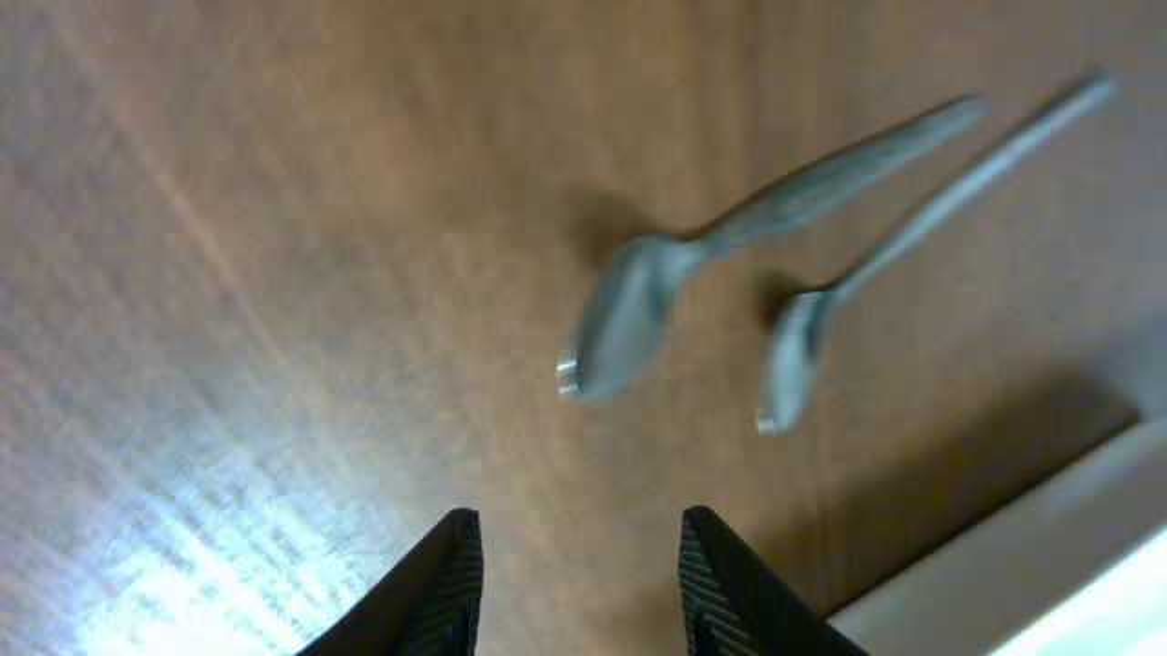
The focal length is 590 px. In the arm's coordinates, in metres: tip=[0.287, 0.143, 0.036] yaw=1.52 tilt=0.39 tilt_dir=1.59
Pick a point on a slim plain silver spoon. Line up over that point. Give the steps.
Slim plain silver spoon: at (799, 327)
Spot straight below the gripper: (501, 395)
Offset right in the picture: about 0.076 m
Offset up in the picture: about 0.009 m
Picture right, in the arm's axes = (cos(yaw), sin(yaw)) = (cos(1.52), sin(1.52)) = (0.051, 0.999)
Picture up, in the arm's axes = (-sin(yaw), cos(yaw)) = (-0.999, 0.051)
Move = offset right * picture right + offset up * picture up = 0.076 * (0.051, 0.999) + 0.009 * (-0.999, 0.051) = (-0.005, 0.076) m
Target = tip + move = (0.287, 0.143) + (-0.005, 0.076) = (0.282, 0.219) m
Distance to move = sqrt((-0.005)^2 + 0.076^2) = 0.076 m
Lined up before the move (within 0.02 m)? 0.076 >= 0.02, so no
